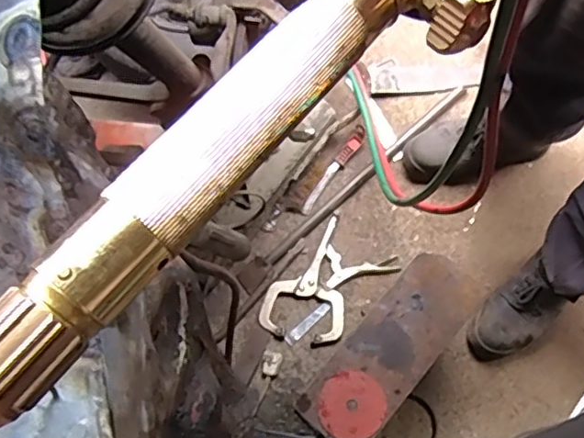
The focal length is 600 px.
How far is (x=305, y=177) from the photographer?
1.239m

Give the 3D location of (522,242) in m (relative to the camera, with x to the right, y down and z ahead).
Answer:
(0.473, 0.049, 1.195)

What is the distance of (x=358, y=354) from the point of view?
897 millimetres

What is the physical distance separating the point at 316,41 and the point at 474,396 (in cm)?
105.2

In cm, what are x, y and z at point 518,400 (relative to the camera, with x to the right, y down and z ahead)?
(42.8, 34.4, 109.9)

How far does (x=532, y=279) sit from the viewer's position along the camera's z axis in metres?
1.064

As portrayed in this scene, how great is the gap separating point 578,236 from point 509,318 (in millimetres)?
235

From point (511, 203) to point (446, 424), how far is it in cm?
47.0

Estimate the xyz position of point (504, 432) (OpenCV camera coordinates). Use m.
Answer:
(0.394, 0.396, 1.079)

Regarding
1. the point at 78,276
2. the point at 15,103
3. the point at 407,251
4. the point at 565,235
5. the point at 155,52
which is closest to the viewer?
the point at 78,276

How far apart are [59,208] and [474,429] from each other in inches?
40.57

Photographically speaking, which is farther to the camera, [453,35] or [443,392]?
[443,392]

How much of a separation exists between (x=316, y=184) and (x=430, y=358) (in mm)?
480

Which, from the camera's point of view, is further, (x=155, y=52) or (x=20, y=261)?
(x=155, y=52)

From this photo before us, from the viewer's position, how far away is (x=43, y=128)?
236 millimetres

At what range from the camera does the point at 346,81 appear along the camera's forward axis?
4.117 feet

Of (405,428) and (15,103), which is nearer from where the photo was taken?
(15,103)

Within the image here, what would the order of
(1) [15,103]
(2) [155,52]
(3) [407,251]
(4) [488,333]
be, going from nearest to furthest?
(1) [15,103], (2) [155,52], (4) [488,333], (3) [407,251]

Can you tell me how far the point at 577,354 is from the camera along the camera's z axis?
1116 millimetres

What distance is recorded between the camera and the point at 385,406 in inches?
34.38

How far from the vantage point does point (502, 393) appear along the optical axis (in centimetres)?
110.8

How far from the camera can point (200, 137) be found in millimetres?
186

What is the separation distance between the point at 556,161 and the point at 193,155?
4.015 feet
